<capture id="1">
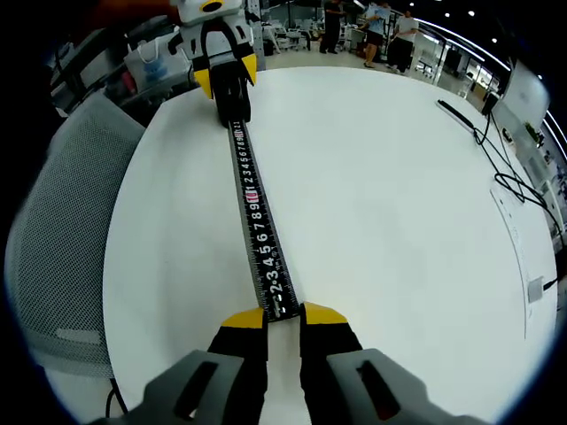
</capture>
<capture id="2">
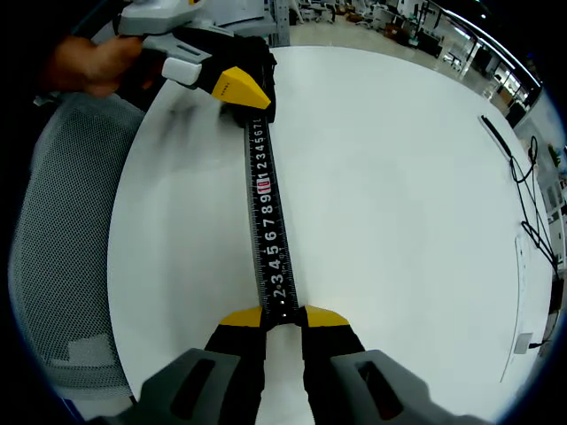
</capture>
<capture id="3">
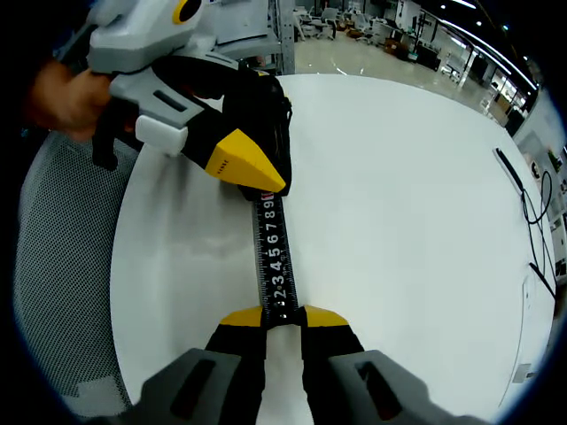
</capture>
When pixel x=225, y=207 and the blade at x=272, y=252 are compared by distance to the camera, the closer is the blade at x=272, y=252.
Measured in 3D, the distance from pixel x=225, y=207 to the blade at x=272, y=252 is 3 inches.
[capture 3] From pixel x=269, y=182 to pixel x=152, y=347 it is 7 inches.
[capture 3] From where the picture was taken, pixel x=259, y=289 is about 5 inches away.
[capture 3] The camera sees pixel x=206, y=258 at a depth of 6 inches.
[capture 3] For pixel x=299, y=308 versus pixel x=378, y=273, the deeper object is pixel x=378, y=273.
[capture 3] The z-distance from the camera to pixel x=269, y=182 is 4 inches.
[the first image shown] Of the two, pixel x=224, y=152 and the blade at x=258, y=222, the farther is pixel x=224, y=152.
